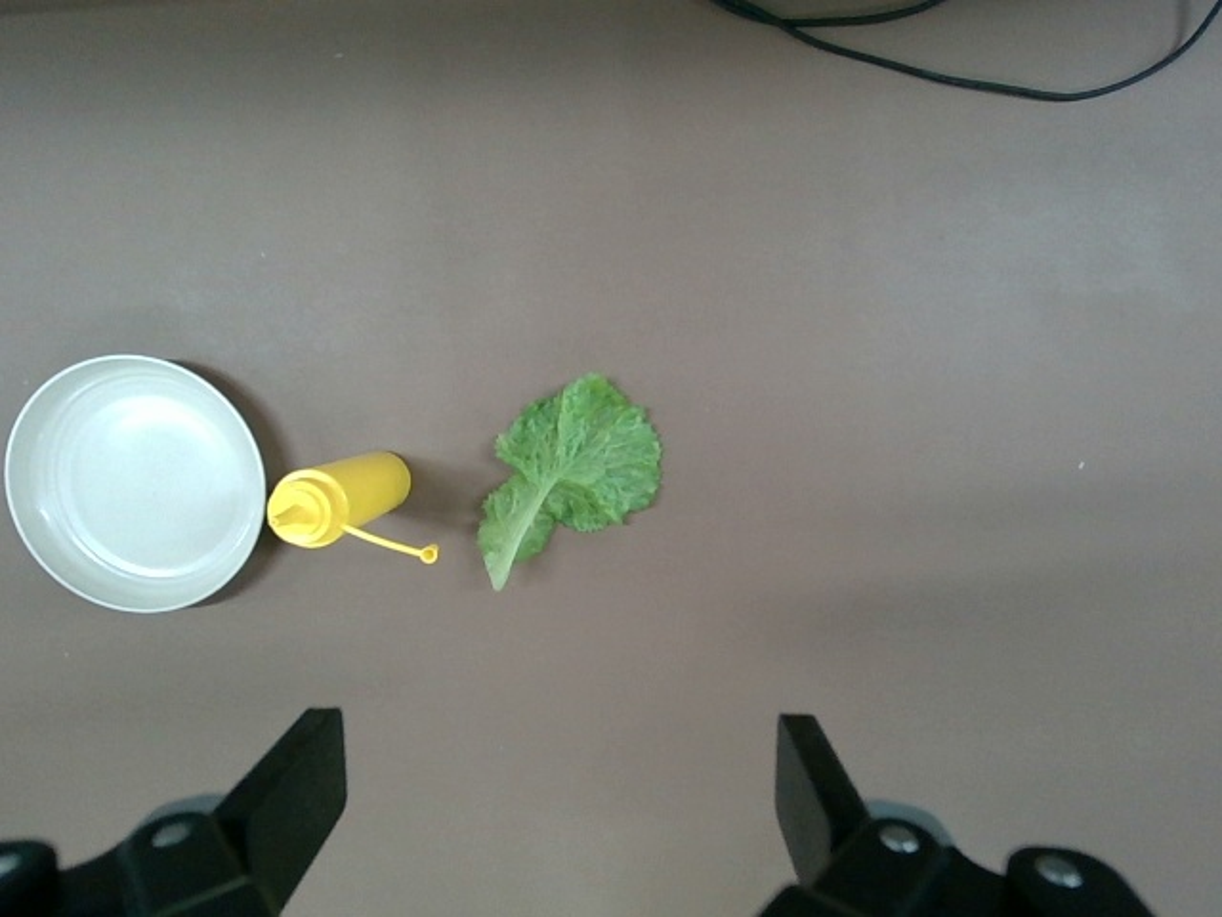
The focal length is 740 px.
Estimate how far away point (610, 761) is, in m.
0.605
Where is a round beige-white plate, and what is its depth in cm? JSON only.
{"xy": [134, 467], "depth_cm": 57.4}
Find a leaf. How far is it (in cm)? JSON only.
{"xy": [583, 449], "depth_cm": 55.7}
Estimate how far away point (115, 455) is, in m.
0.572
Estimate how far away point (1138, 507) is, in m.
0.574
